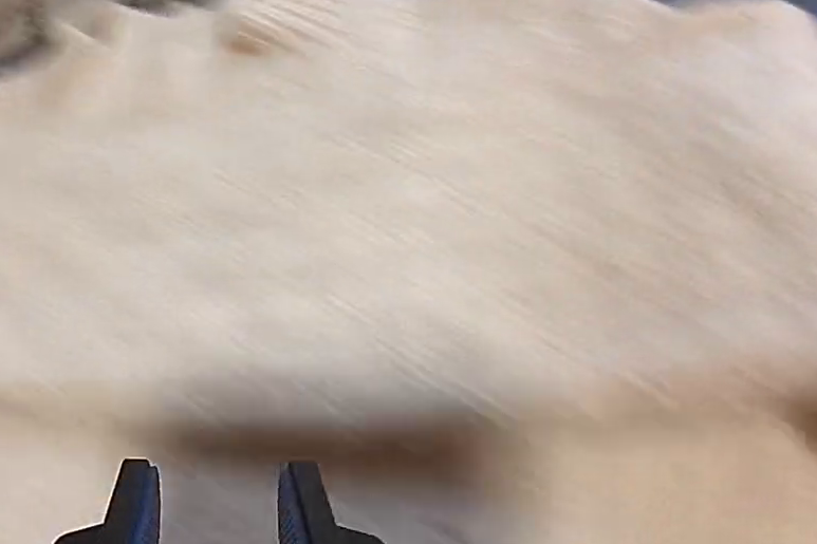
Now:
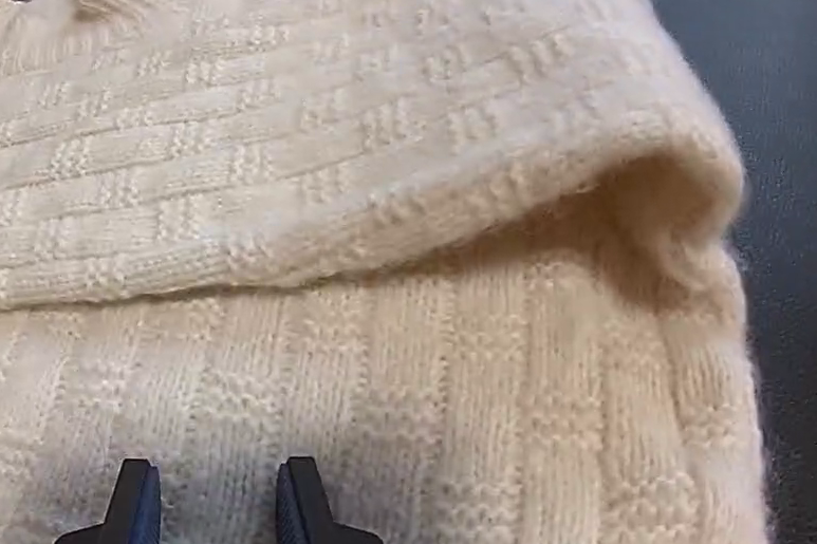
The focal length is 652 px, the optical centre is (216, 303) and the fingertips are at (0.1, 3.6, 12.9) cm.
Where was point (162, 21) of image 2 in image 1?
[329, 62]
